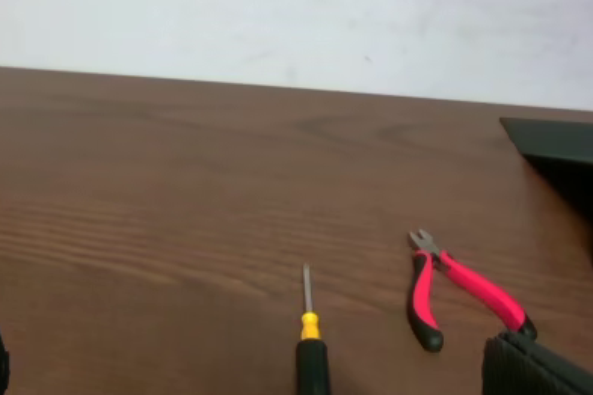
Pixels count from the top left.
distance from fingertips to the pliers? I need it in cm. 29.1cm
